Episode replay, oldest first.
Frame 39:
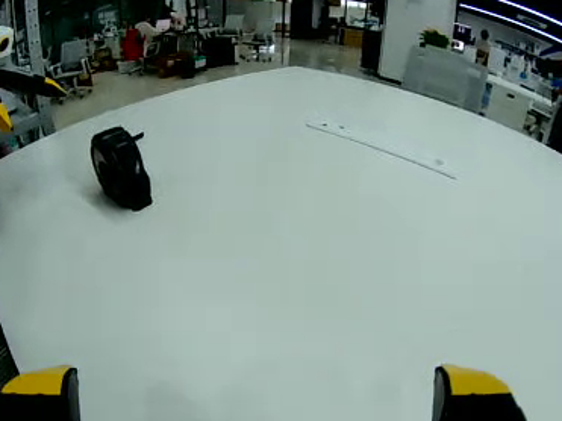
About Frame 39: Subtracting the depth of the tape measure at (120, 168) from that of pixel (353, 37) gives 214.4 inches.
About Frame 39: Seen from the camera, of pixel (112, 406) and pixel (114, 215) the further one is pixel (114, 215).
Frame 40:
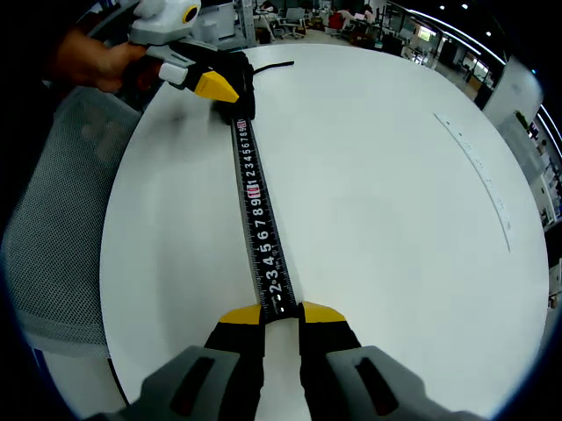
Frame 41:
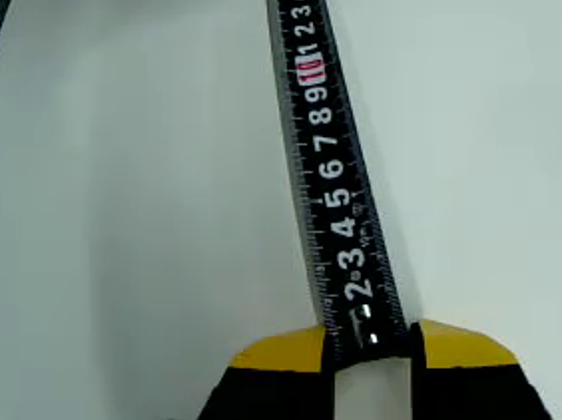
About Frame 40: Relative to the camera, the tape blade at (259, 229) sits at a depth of 5.1 inches.
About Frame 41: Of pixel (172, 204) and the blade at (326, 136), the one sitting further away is pixel (172, 204).
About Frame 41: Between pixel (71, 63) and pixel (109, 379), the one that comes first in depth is pixel (109, 379).
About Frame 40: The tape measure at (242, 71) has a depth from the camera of 6.2 inches.
